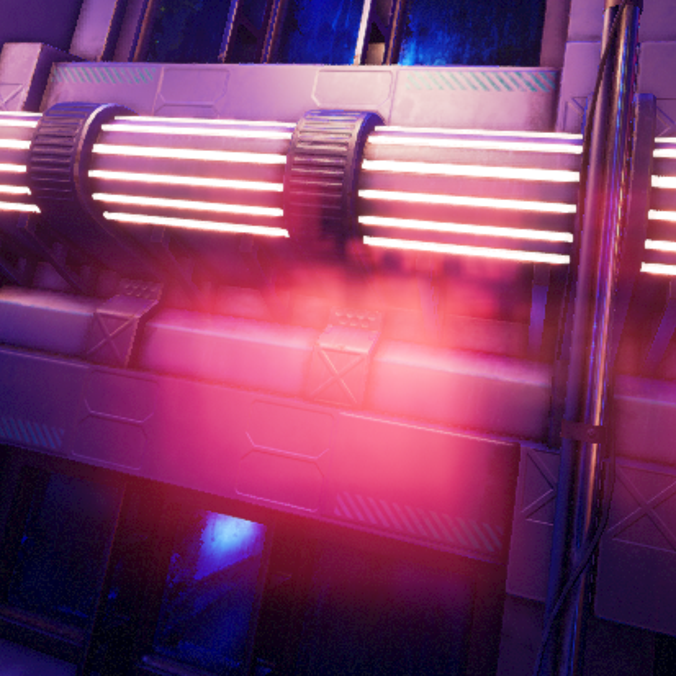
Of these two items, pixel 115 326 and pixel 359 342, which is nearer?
pixel 359 342

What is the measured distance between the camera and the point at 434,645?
12.3 ft

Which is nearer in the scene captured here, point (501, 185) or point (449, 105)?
point (501, 185)

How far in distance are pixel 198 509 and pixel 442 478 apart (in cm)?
221

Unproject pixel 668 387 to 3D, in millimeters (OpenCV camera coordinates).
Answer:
(2042, 302, 3041)

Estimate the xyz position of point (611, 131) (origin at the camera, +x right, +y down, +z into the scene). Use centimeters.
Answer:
(114, -86, 197)

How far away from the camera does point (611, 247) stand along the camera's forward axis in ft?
6.35

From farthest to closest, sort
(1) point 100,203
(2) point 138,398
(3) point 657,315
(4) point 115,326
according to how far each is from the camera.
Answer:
1. (4) point 115,326
2. (2) point 138,398
3. (1) point 100,203
4. (3) point 657,315

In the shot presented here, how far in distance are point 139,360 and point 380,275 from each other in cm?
204

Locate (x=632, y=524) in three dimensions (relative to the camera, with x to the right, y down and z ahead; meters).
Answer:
(1.51, 0.94, 2.62)

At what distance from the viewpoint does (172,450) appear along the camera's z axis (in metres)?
3.77

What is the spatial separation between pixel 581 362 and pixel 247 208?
2098mm

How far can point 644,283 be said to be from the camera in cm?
263

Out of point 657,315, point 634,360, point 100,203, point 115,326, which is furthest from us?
point 115,326

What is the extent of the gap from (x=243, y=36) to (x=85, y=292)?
8.27 feet

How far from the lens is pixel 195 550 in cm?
445

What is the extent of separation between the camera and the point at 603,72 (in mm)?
2007

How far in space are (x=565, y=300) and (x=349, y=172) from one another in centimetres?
134

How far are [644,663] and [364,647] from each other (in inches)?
71.1

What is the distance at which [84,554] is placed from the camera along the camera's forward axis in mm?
4805

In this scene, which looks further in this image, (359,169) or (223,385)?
(223,385)

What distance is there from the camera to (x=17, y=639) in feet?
15.5

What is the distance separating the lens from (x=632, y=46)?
76.9 inches
